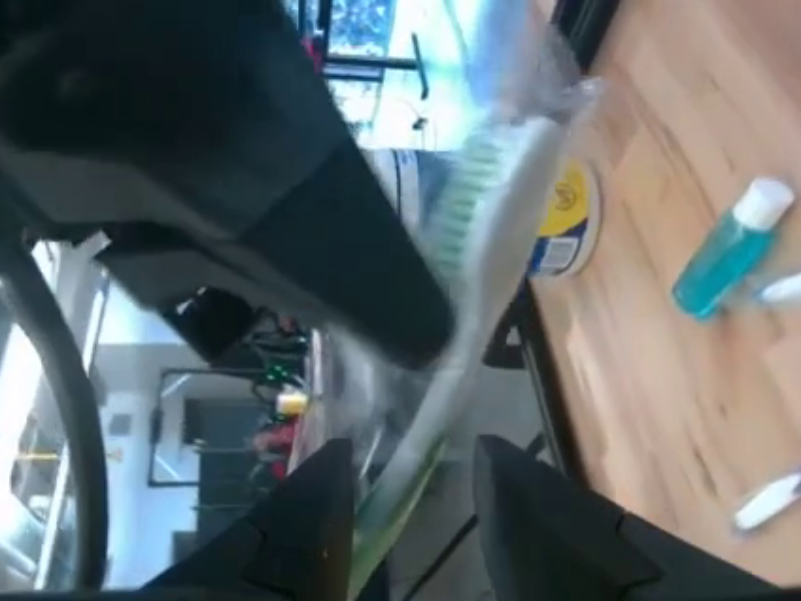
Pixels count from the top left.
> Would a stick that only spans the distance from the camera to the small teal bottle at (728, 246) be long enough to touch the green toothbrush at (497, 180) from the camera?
yes
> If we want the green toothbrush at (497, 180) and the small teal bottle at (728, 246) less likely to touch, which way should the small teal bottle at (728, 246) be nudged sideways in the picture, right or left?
right
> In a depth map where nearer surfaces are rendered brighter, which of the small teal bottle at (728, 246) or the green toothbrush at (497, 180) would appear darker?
the small teal bottle
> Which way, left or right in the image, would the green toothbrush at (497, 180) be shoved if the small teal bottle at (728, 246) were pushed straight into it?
left
